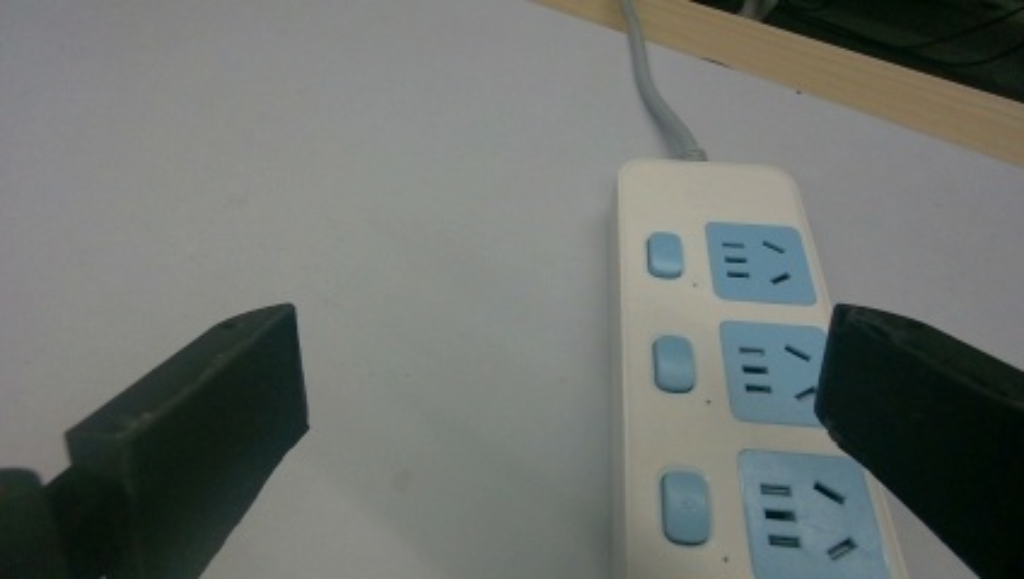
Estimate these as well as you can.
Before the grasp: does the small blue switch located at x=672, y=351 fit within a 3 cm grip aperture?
yes
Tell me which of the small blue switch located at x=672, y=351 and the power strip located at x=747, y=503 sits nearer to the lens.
the power strip
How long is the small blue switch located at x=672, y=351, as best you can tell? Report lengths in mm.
about 18 mm
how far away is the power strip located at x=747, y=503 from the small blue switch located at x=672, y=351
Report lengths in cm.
about 4.7 cm
